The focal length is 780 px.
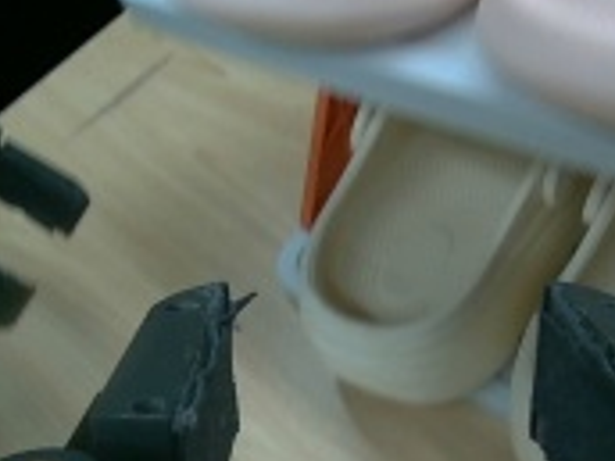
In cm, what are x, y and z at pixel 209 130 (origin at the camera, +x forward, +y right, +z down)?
(46.2, -5.7, -5.7)

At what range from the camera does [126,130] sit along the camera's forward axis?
485 mm

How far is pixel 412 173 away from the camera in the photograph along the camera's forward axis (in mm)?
316

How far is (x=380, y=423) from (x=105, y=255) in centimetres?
18.9

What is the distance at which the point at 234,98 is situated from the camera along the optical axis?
18.64 inches

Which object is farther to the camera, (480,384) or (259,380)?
(259,380)

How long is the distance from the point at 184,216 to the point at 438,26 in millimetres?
234

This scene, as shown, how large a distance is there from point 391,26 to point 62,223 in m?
0.170

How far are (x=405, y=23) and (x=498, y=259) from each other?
9.2cm

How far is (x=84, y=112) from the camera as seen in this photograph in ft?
1.678

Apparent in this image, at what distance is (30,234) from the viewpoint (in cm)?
45.2

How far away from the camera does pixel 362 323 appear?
265 millimetres

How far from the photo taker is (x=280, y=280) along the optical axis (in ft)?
1.185

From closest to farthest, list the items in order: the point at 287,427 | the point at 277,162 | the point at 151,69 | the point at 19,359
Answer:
the point at 287,427
the point at 19,359
the point at 277,162
the point at 151,69

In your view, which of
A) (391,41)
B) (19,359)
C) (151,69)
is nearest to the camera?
(391,41)

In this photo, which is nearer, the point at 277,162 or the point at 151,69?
the point at 277,162

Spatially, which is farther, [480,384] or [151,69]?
[151,69]

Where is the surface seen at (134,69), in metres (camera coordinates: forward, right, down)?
(0.523, -0.113, -0.104)

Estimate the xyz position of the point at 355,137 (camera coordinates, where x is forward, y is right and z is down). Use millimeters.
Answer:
(314, 19, -36)

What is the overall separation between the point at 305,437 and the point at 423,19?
0.590ft

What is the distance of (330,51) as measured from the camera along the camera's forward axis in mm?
223

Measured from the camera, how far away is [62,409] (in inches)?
14.38

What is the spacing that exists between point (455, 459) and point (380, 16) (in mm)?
171
